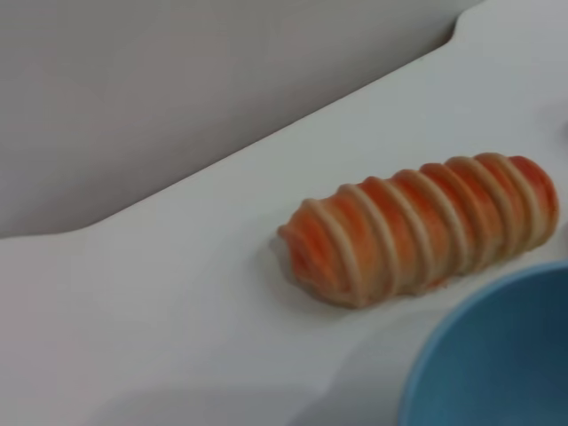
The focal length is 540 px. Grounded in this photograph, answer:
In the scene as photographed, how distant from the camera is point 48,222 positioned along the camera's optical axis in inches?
12.20

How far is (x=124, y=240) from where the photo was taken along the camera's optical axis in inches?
11.37

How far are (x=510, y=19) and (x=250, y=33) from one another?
0.826 feet

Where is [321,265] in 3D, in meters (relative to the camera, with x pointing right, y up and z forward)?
(0.020, -0.023, 0.243)

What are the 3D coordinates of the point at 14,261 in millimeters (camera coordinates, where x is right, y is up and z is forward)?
(-134, -24, 278)

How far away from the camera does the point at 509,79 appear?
15.57 inches

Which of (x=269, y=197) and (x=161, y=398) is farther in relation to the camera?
(x=269, y=197)

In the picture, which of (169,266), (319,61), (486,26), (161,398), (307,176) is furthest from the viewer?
(486,26)

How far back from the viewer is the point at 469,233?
257 mm

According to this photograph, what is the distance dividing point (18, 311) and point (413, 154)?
238mm

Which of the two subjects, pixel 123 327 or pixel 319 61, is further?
pixel 319 61

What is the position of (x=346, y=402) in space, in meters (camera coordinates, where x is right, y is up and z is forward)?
(0.029, -0.080, 0.233)

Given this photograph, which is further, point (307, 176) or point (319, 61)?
point (319, 61)

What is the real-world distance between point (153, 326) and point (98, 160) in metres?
0.107

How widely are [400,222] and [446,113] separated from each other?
0.149 metres

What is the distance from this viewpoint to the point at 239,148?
37.8 centimetres

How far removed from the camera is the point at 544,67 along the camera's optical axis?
40.6cm

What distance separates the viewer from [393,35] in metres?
0.417

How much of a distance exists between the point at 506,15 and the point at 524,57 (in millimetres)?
62

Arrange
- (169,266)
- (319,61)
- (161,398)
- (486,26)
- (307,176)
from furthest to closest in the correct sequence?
(486,26) → (319,61) → (307,176) → (169,266) → (161,398)

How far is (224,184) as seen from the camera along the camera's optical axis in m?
0.319

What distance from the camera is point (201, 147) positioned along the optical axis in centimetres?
35.4

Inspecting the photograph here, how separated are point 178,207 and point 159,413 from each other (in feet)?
0.384
